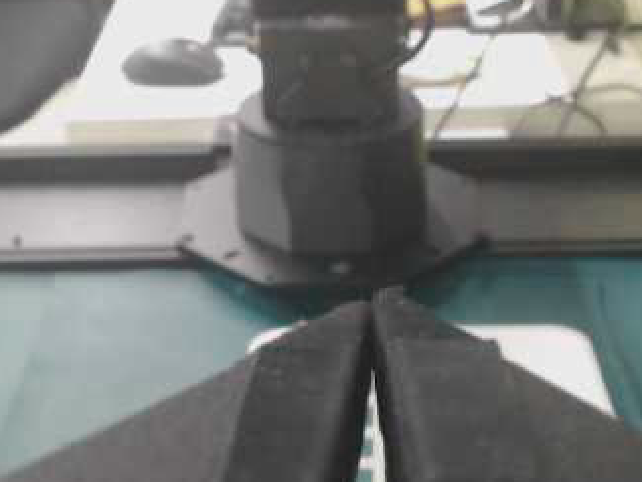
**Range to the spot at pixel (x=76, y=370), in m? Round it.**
0.62

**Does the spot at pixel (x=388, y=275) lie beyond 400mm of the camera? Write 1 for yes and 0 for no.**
1

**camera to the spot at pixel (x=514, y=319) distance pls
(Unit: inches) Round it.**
25

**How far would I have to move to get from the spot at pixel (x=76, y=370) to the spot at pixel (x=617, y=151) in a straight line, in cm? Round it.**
38

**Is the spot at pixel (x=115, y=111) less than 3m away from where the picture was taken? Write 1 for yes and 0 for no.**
1

